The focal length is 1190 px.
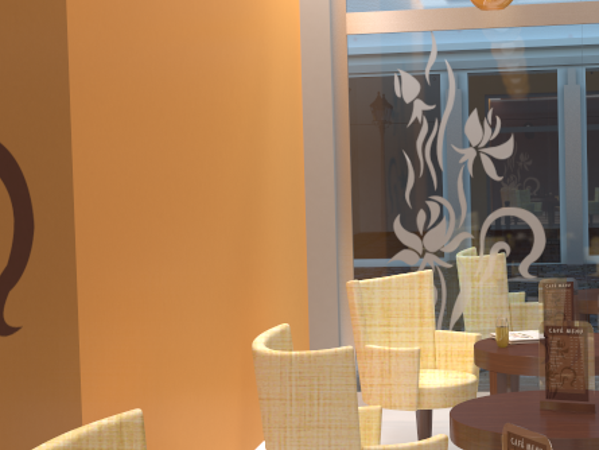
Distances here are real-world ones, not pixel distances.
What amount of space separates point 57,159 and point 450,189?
434cm

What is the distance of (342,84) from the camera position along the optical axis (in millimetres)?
7971

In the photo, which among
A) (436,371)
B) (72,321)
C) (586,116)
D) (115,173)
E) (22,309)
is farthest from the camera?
(586,116)

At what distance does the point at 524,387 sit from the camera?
784cm

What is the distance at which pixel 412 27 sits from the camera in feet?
25.8

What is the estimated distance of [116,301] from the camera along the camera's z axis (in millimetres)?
4425

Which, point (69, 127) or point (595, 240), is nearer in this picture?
point (69, 127)

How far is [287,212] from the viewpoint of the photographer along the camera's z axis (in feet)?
24.3

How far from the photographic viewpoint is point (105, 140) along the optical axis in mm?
4352

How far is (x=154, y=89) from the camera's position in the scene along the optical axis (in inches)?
193

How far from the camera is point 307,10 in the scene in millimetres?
7912

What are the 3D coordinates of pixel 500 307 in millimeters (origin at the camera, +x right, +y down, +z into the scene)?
(1328, 548, 7847)

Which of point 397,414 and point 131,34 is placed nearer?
point 131,34

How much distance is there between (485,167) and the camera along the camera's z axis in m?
7.82

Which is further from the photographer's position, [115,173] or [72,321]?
[115,173]

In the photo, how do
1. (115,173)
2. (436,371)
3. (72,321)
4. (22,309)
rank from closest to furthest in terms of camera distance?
1. (22,309)
2. (72,321)
3. (115,173)
4. (436,371)

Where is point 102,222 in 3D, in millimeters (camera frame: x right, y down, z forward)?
(-701, -7, 4306)

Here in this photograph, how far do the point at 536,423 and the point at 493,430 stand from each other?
187 millimetres

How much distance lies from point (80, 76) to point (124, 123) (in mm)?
451

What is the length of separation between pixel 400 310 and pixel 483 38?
6.89 ft

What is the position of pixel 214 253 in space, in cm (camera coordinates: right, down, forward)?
(-41, 14, 575)

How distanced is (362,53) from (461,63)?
66cm

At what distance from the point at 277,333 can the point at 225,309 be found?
149 cm
